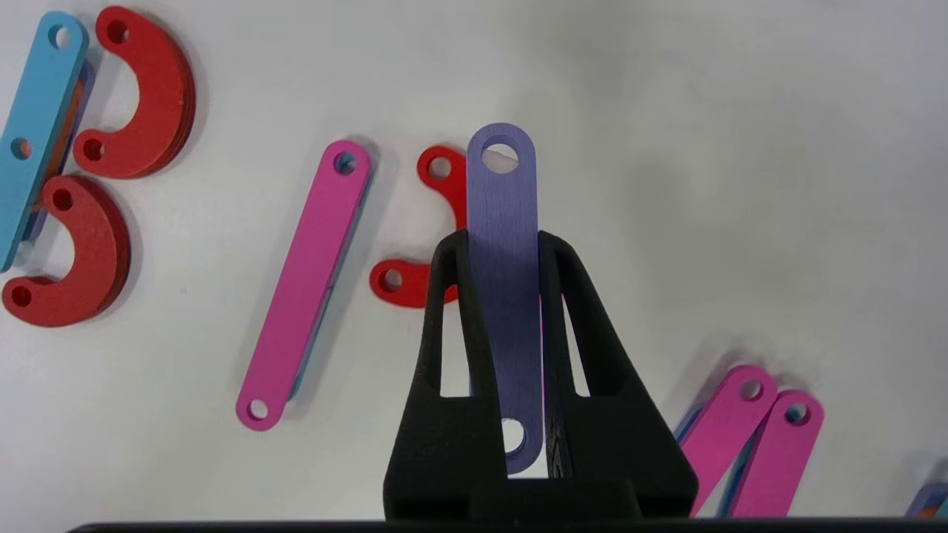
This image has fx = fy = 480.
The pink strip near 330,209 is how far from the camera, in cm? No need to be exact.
19cm, roughly.
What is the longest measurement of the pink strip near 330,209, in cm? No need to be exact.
Maybe 13cm.
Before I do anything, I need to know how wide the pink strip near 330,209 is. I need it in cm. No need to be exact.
The pink strip near 330,209: about 2cm.
